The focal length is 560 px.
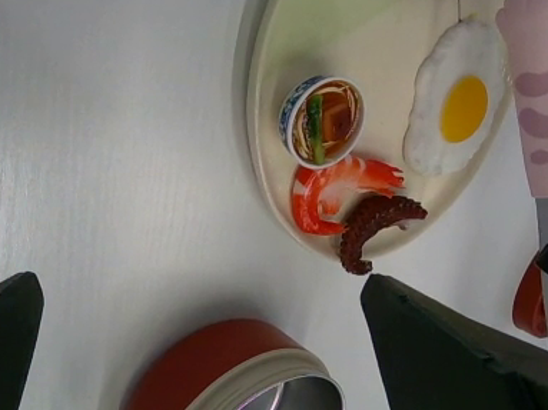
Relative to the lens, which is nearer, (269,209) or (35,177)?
(35,177)

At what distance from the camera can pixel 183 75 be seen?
22.6 cm

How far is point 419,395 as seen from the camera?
0.117 metres

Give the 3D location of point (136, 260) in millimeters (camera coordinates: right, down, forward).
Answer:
(-62, 25, 245)

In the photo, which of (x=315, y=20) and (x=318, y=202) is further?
(x=318, y=202)

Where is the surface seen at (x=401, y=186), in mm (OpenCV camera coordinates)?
(69, -10, 317)

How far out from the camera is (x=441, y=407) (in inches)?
4.20

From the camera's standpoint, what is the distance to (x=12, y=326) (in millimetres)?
119

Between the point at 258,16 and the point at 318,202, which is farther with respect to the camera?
the point at 318,202

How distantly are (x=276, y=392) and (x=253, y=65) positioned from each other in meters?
0.197

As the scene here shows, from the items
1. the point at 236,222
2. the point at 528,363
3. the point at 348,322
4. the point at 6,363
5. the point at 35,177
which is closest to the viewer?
the point at 528,363

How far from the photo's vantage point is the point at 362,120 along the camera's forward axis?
0.260 meters

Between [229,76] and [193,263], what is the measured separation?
0.296 ft

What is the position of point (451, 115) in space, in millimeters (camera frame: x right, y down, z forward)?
(100, -51, 332)

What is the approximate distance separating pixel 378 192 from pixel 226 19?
0.127m

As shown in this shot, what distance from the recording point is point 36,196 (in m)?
0.204

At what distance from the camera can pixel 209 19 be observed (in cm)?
22.4

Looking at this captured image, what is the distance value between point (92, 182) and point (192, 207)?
0.171 feet

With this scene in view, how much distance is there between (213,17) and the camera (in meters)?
0.225

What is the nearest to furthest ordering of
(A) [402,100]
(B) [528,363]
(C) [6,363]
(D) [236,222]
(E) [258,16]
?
1. (B) [528,363]
2. (C) [6,363]
3. (E) [258,16]
4. (D) [236,222]
5. (A) [402,100]

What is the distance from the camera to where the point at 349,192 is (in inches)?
11.92

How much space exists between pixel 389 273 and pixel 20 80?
0.272m

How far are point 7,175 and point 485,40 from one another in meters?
0.271
